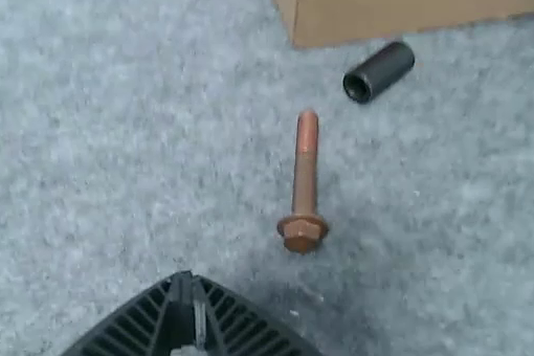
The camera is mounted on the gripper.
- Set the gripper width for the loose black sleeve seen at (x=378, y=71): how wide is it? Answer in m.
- around 0.017 meters
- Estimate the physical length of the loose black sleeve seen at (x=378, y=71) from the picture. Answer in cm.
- around 3.8 centimeters
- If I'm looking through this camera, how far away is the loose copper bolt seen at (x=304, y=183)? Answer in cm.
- around 20.4 centimeters
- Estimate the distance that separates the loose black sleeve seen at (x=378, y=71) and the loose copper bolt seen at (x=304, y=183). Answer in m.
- around 0.073 meters
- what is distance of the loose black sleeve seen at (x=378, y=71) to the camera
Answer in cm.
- around 22.9 centimeters
